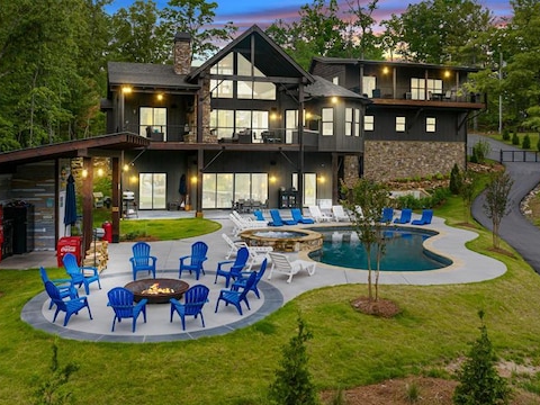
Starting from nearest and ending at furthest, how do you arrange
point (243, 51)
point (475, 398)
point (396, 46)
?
point (475, 398) < point (243, 51) < point (396, 46)

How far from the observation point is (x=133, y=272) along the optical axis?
11.8 metres

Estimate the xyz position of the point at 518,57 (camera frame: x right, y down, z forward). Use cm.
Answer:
(1383, -808, 2611)

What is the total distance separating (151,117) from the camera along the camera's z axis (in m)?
27.4

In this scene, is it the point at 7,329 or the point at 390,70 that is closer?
the point at 7,329

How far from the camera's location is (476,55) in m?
53.4

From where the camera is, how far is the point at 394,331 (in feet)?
28.7

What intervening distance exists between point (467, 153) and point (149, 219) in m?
27.7

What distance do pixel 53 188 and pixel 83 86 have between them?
1899 cm

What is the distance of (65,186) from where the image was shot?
16.5m

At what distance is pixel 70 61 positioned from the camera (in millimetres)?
27485

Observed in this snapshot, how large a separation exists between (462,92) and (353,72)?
25.9ft

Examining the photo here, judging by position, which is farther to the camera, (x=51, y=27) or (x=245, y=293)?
(x=51, y=27)

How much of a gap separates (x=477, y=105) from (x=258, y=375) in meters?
32.7

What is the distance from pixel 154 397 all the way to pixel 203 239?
12185 mm

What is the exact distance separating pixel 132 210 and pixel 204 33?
87.1ft

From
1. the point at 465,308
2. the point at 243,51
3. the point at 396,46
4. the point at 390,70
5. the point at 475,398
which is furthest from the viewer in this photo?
the point at 396,46

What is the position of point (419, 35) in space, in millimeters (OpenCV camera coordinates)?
(17306, -19475, 53700)

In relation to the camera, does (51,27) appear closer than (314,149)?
Yes

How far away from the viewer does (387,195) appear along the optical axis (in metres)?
10.1

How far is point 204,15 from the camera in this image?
4396 centimetres

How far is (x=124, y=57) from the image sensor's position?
42.0 m

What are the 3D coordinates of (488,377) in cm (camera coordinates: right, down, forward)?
(272, 218, 580)
